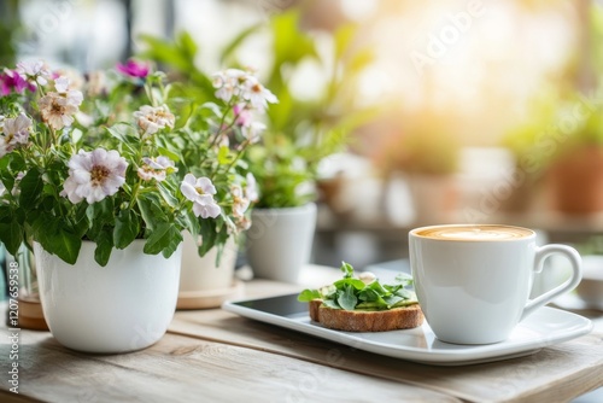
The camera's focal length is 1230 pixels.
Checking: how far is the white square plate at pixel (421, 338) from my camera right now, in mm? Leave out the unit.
882
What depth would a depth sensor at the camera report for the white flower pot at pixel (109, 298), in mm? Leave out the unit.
881
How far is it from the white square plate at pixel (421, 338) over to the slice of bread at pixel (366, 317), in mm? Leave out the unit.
45
